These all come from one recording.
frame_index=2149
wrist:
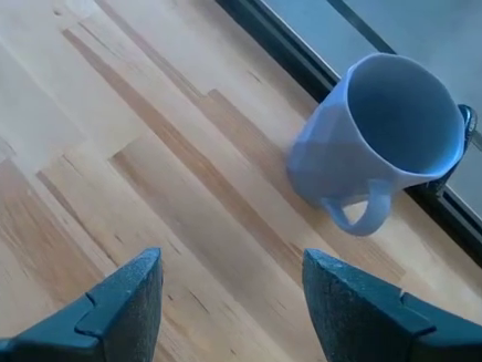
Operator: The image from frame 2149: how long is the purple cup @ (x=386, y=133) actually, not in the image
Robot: About 11.5 cm
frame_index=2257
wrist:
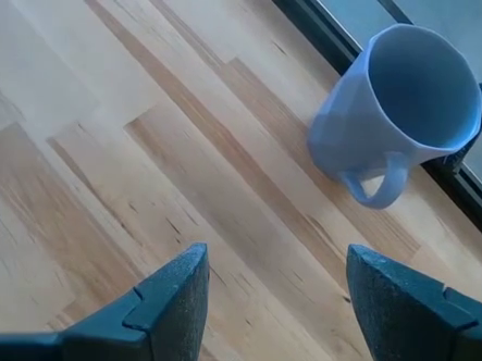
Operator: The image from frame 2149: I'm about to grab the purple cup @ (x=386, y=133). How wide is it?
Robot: About 7.9 cm
